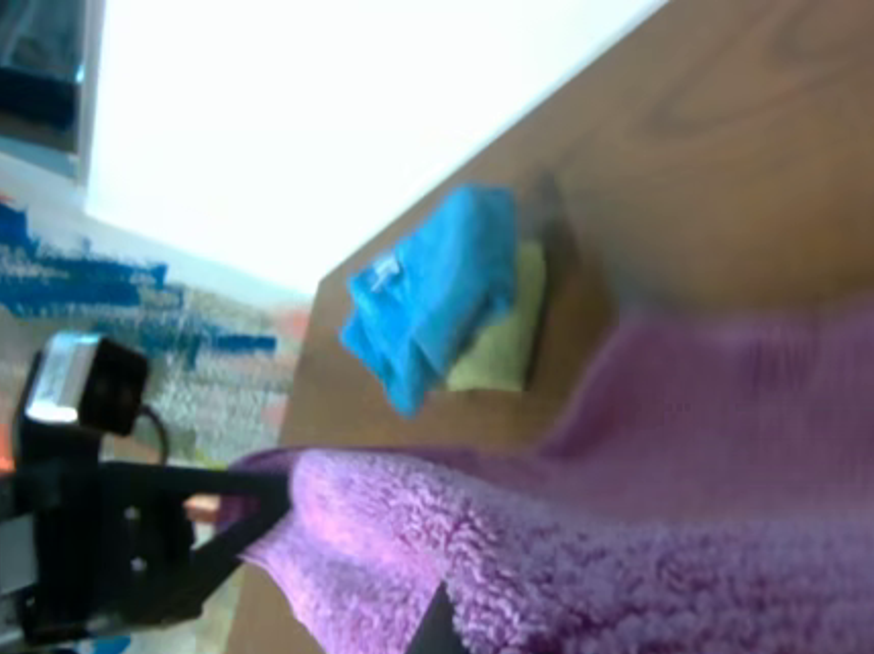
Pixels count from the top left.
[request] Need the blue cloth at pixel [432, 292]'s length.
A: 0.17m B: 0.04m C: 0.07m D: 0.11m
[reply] A: 0.17m
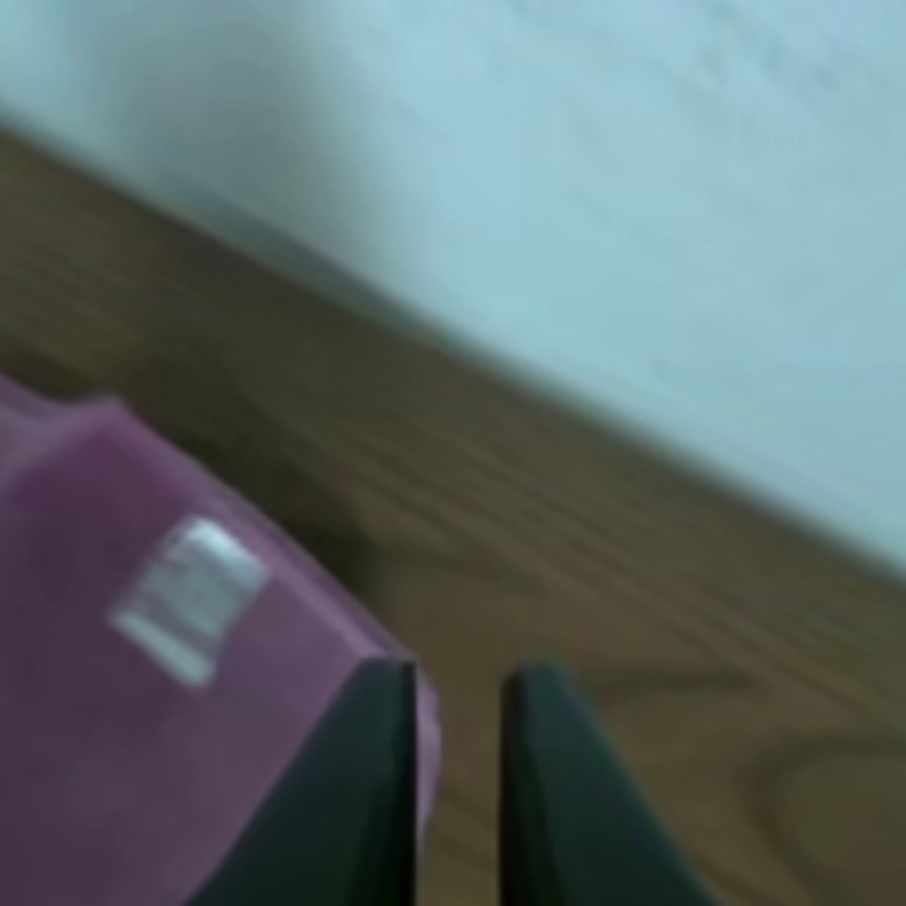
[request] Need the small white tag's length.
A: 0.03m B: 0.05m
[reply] A: 0.03m
